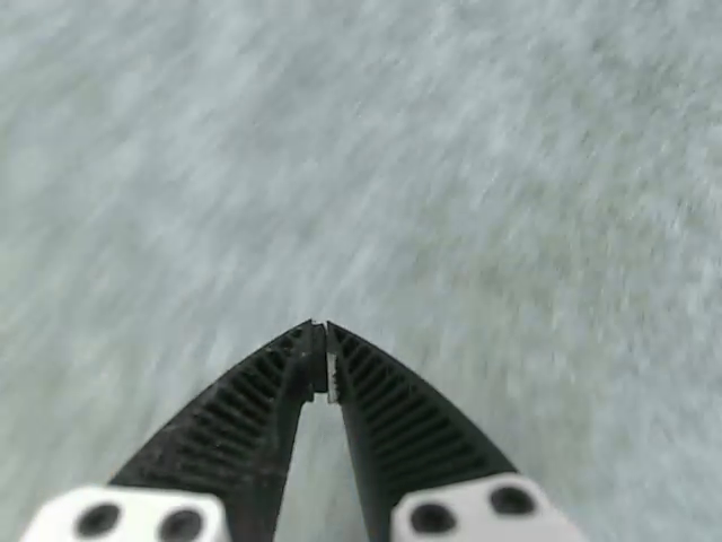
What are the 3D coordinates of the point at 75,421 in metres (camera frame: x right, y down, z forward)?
(-0.091, 0.051, 0.167)

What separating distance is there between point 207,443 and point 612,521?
185 millimetres

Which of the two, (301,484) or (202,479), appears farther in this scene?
(301,484)

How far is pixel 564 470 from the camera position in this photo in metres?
0.198

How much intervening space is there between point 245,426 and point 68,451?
0.354 ft

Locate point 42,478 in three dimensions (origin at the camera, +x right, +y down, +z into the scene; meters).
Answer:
(-0.102, 0.070, 0.167)

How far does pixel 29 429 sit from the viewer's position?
6.47 inches

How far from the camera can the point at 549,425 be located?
194 millimetres

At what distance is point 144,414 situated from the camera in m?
0.170

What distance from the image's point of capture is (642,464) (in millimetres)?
203

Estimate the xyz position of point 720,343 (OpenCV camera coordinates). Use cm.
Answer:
(14.4, 3.1, 20.2)

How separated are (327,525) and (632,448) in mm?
122

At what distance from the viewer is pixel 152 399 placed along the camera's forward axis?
17.0 centimetres

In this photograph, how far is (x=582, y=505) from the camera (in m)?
0.201

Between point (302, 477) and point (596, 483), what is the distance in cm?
11.6

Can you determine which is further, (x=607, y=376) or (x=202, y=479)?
(x=607, y=376)

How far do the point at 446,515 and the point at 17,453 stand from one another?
0.151 meters

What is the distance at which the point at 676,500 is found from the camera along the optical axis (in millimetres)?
208

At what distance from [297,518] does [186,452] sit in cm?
9.8

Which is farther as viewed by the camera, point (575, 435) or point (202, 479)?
point (575, 435)

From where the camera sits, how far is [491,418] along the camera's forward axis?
18.9cm
